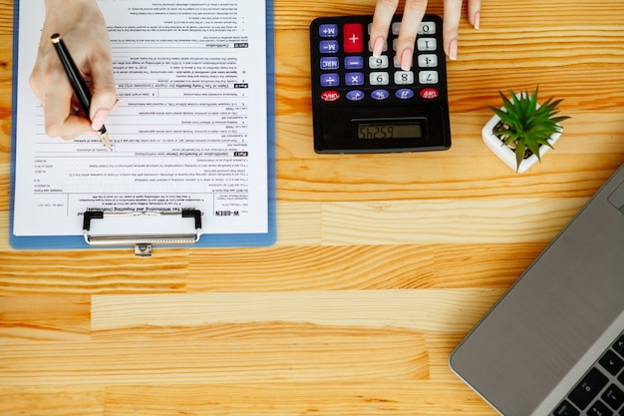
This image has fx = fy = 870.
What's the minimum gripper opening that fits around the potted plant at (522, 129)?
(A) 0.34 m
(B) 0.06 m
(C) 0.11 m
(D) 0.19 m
B
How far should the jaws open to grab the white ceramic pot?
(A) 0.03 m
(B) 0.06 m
B
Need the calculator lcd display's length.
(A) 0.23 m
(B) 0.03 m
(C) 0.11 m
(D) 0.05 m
D
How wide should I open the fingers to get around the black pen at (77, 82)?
0.01 m.
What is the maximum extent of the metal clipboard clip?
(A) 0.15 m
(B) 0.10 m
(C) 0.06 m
B
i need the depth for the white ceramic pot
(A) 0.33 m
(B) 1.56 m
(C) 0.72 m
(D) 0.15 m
C
